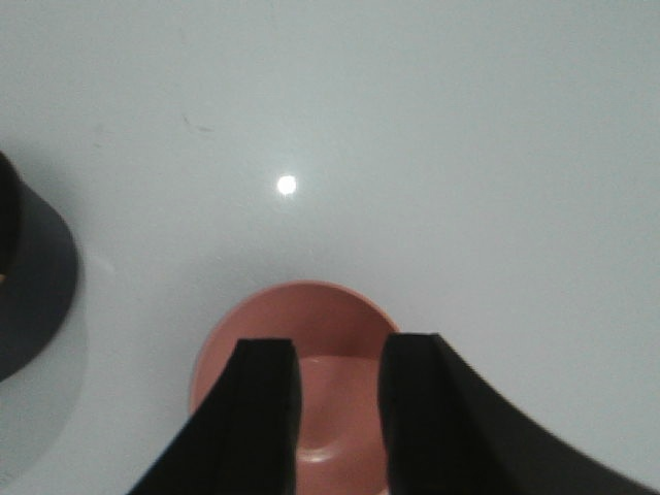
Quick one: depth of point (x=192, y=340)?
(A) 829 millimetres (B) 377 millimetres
B
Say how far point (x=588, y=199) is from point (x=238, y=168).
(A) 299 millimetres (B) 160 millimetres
A
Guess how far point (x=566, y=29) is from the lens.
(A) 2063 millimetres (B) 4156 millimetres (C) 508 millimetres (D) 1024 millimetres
C
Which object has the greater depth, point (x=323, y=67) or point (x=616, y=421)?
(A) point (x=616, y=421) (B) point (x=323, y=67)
B
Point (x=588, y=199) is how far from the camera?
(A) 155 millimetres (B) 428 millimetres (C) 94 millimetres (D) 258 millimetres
B
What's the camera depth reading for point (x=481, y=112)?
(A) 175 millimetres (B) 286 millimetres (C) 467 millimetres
C
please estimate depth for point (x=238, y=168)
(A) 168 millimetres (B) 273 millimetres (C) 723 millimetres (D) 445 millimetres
D
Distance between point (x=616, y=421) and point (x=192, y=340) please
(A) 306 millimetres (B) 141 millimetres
A
